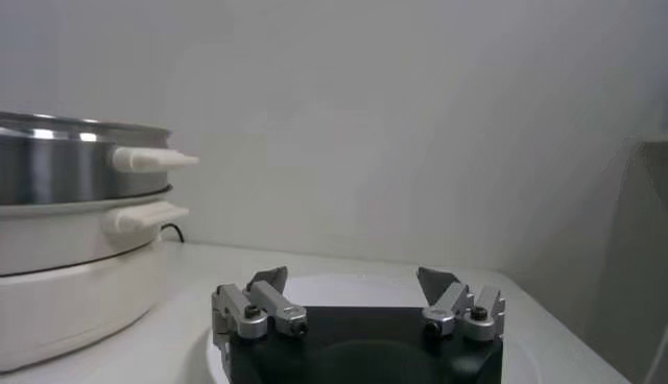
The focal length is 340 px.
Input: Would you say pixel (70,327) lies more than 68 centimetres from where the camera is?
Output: no
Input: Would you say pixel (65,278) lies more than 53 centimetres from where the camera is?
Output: no
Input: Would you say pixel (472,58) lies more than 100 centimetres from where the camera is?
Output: no
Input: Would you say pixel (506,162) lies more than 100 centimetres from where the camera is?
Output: no
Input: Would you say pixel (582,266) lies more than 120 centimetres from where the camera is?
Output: no
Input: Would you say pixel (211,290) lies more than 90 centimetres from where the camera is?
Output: no
